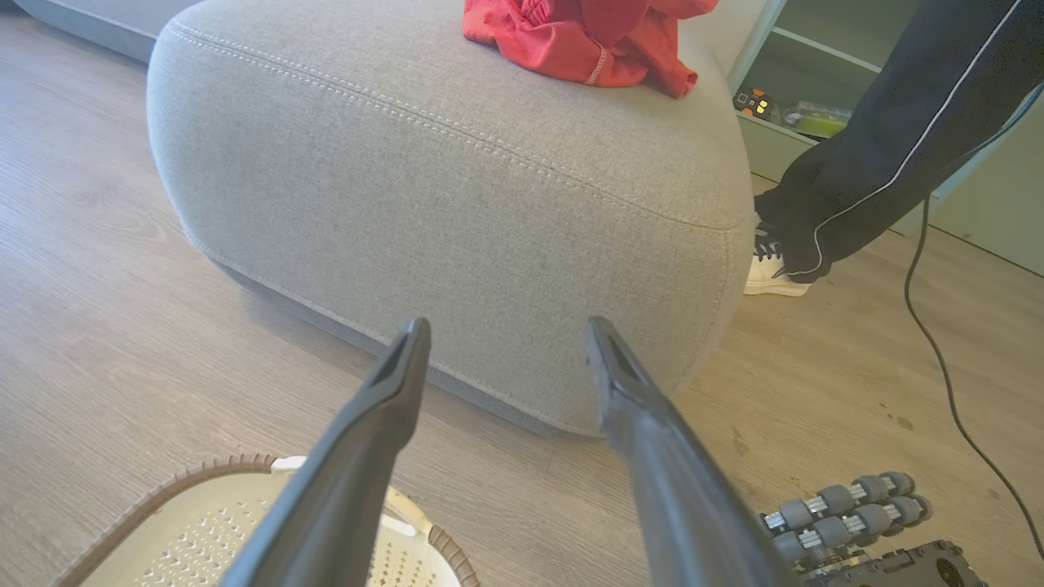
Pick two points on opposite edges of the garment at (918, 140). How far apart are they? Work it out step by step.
Physical size ≈ 17.5 cm
Edge pixels: (866, 94), (952, 170)
Size in the image = √((952 − 866)² + (170 − 94)²) = 115 px
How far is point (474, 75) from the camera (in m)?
0.30
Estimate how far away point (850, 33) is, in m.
1.22
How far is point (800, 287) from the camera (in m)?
0.88
